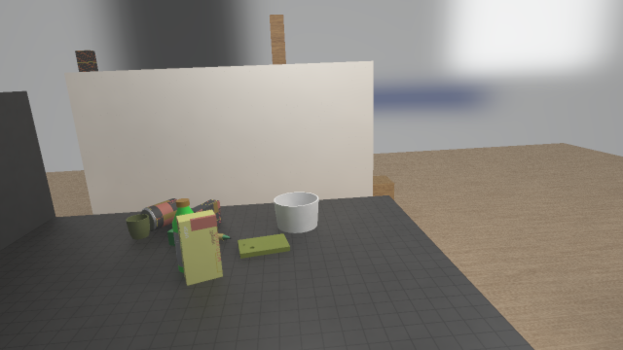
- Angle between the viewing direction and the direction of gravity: 75 degrees
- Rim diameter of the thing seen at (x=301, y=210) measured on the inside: 12.7 cm
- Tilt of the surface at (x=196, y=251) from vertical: 0 degrees
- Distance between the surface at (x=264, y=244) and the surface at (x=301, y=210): 14.6 cm
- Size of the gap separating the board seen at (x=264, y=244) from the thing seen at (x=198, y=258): 6.4 cm
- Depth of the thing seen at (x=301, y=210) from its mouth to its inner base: 8.1 cm
